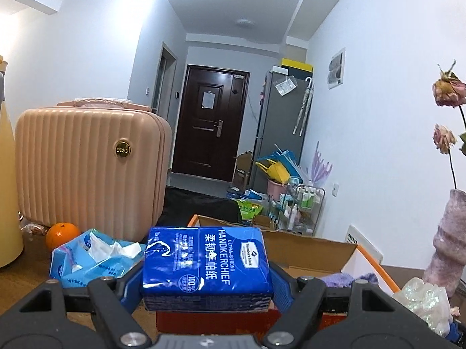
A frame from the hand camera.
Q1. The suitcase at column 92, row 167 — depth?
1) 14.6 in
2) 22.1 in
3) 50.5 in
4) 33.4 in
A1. 1

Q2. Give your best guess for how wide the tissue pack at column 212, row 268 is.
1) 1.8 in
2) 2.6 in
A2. 2

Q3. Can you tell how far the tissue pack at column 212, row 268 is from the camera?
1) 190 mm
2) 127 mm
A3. 2

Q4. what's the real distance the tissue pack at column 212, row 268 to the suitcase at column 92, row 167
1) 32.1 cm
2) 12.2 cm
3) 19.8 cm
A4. 1

